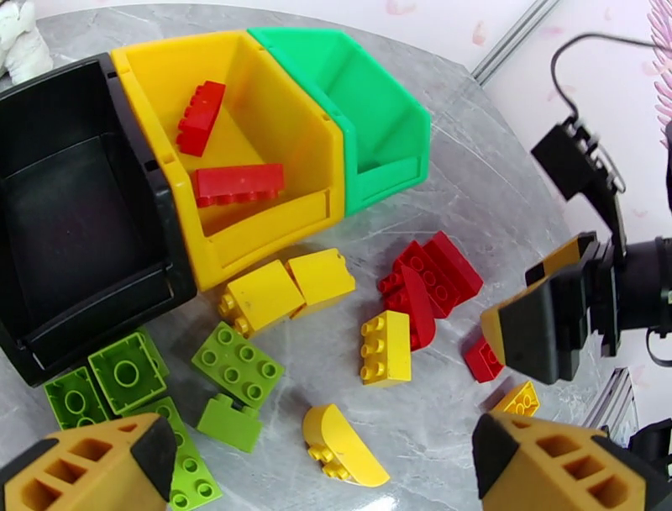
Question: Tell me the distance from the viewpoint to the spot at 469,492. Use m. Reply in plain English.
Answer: The distance from the camera to the spot at 469,492 is 0.233 meters.

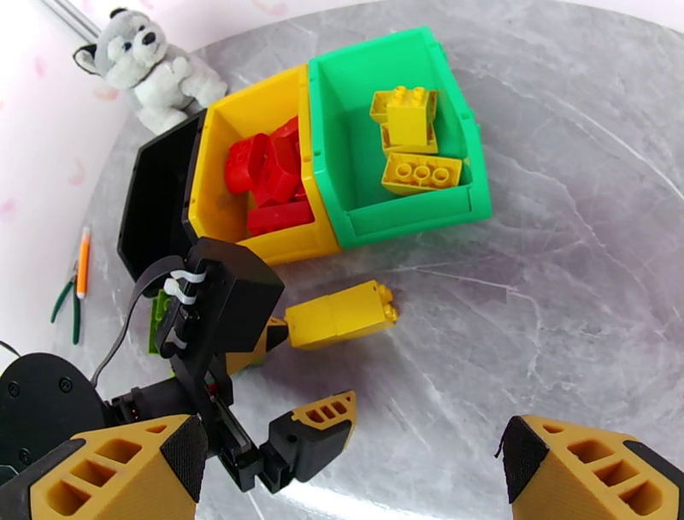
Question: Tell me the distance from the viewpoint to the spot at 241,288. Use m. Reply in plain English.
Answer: The distance from the camera to the spot at 241,288 is 0.150 meters.

